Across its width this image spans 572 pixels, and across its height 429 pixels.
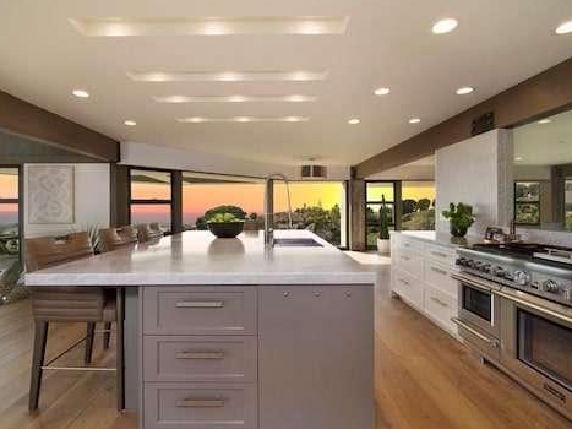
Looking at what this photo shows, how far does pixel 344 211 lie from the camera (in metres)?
9.53

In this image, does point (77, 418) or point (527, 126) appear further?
point (527, 126)

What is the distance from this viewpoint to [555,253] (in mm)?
2103

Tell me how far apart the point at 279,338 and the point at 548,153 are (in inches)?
118

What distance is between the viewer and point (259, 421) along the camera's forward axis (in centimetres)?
153

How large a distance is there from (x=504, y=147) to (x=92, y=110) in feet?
14.4

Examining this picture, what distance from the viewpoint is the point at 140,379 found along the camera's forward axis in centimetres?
150

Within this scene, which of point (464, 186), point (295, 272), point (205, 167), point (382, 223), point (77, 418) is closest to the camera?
point (295, 272)

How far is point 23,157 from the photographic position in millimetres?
5152

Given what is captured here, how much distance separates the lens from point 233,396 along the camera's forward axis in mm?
1525

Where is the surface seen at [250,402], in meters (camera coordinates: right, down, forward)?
(-0.17, 0.89, 1.53)

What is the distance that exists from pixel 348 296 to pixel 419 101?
2758mm

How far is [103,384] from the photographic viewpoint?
2163 mm

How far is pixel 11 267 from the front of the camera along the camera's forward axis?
14.2ft

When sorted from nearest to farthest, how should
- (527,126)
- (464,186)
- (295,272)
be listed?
(295,272) < (527,126) < (464,186)

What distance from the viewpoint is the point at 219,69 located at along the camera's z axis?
261 cm

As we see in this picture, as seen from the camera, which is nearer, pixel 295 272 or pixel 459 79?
pixel 295 272

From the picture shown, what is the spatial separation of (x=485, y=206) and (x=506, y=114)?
902 millimetres

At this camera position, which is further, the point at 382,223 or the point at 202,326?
the point at 382,223

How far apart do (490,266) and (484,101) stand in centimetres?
199

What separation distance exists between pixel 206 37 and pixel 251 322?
70.4 inches

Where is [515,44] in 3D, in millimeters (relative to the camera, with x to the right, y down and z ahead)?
(1530, -1141, 2336)

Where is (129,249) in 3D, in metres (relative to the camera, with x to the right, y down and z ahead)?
(-1.14, 0.25, 2.28)
